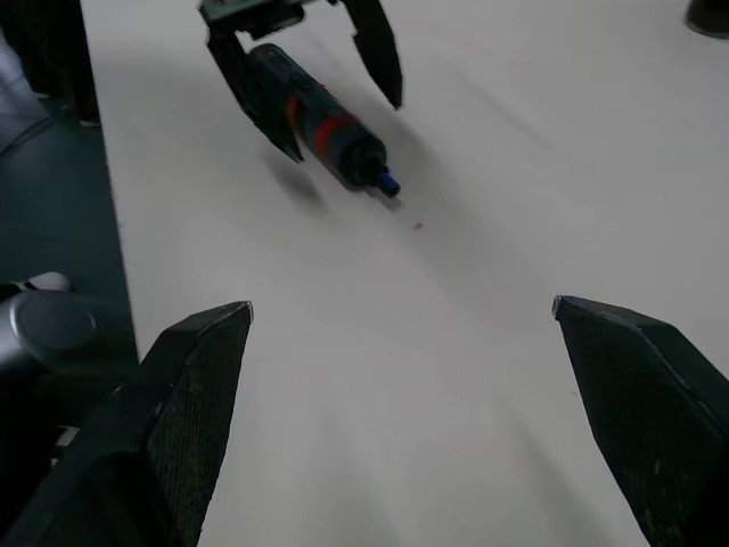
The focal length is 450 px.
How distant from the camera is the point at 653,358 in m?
0.069

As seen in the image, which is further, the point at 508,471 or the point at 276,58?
the point at 276,58

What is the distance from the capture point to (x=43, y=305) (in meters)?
0.361

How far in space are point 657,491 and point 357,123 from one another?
0.245 meters

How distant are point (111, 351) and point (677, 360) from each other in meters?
0.407

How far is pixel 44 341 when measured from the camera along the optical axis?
34.3 cm

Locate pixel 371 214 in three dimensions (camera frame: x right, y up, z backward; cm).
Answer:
(0.9, 3.5, -26.9)

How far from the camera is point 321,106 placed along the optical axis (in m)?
0.282

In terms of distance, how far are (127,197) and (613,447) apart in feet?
0.919

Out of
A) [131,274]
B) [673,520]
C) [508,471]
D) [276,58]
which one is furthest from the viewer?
[276,58]

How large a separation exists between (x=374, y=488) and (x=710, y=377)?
5.52 inches

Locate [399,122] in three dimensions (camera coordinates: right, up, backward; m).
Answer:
(0.029, 0.105, -0.313)

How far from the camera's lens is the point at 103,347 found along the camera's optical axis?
373mm

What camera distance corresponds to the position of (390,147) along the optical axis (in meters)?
0.300

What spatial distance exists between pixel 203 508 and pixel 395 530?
11.7cm

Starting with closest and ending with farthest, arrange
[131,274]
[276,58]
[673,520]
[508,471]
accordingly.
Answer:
[673,520], [508,471], [131,274], [276,58]

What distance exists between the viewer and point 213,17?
0.727ft

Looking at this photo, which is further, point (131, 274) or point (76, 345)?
point (76, 345)

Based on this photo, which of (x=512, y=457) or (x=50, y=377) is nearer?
(x=512, y=457)

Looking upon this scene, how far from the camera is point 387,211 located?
0.270 metres

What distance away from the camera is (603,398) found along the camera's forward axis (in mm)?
82

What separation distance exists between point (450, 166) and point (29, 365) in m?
0.342

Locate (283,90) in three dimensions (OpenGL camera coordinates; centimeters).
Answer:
(-4.9, 12.1, -29.7)
